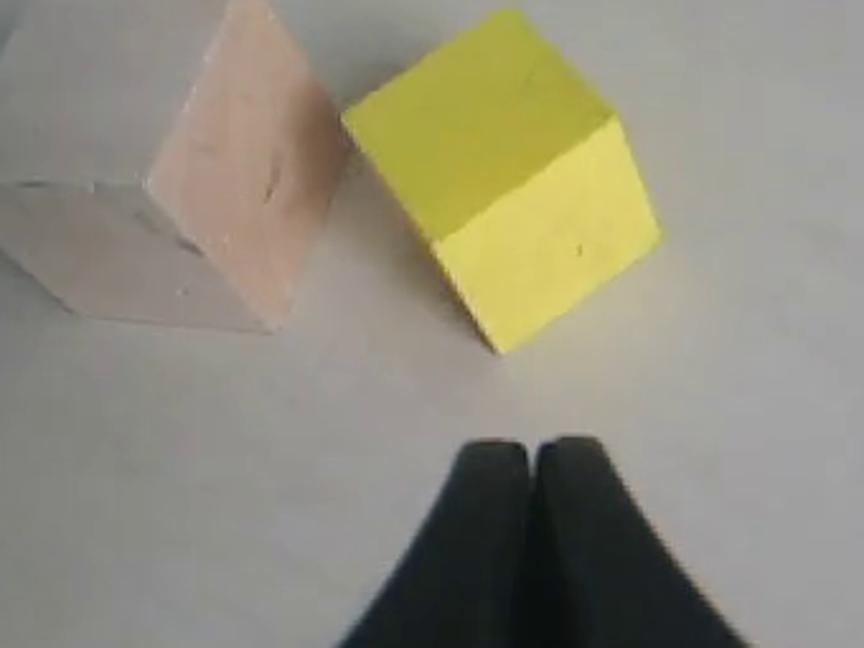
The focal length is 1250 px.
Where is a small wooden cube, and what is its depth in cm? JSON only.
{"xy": [146, 151], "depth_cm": 34.6}
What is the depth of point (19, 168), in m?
0.356
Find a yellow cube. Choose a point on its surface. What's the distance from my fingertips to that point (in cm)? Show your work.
Where the fingertips would meet: at (533, 538), depth ≈ 12.0 cm
Yellow cube: at (506, 158), depth ≈ 32.7 cm
Forward = object depth - fingertip depth = 32.7 - 12.0 = 20.7 cm
Right of the fingertips ≈ -0.4 cm
Down from the fingertips ≈ -4.1 cm
Total distance = √(forward² + right² + down²) = √(20.7² + (-0.4)² + (-4.1)²) = 21.1 cm
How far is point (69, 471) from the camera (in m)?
0.396
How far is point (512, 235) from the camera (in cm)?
33.2
